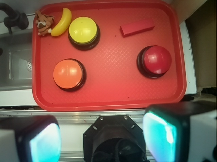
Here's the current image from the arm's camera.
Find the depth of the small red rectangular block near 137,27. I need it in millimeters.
Maybe 302 millimeters.
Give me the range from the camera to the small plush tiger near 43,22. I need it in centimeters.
I'd say 29.8 centimeters.
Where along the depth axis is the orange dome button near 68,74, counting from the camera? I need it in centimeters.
Approximately 27.7 centimeters.
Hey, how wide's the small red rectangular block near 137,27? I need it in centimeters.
3.4 centimeters, roughly.
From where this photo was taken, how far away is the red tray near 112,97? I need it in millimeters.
It's roughly 301 millimeters from the lens.
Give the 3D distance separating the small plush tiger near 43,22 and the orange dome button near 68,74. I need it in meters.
Roughly 0.170 meters.
